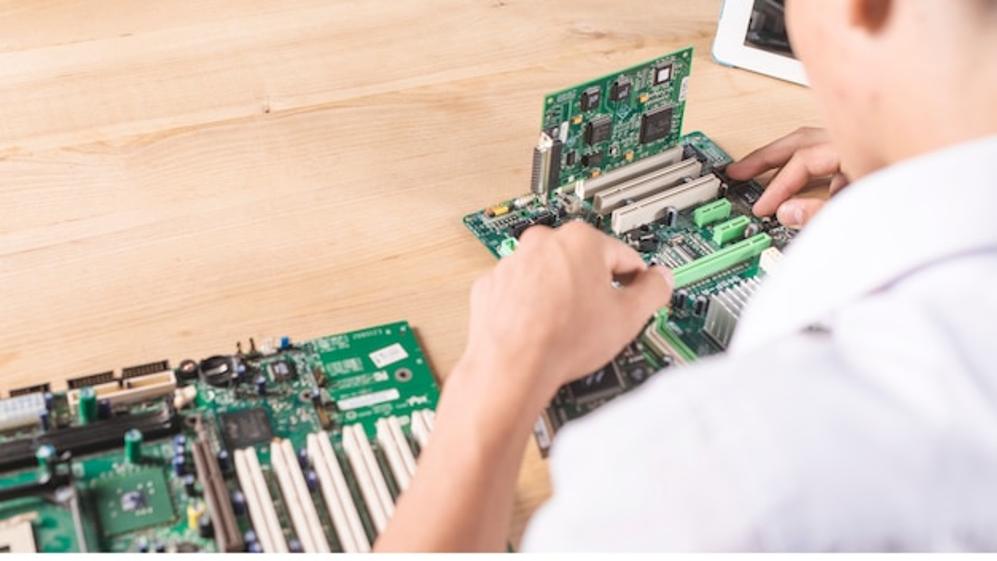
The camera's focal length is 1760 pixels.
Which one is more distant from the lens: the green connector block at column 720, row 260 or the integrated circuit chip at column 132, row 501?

The green connector block is deeper.

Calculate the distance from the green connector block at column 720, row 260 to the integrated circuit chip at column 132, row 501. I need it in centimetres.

~44.6 centimetres

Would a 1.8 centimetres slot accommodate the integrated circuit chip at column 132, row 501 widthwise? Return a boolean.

False

